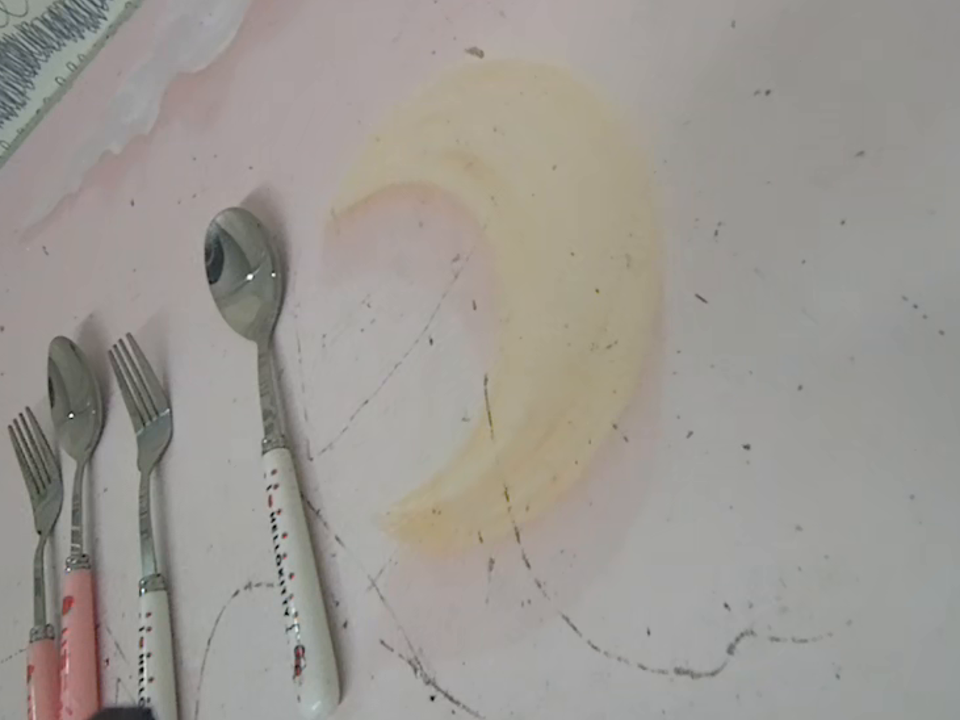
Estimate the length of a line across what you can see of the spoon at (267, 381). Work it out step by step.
Actual span ~ 17.4 cm
Endpoints: (231, 207), (335, 704)
Span in the image = sqrt((335 - 231)**2 + (704 - 207)**2) = 508 px
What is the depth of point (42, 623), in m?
0.378
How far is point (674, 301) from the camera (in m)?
0.242
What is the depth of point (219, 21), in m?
0.425
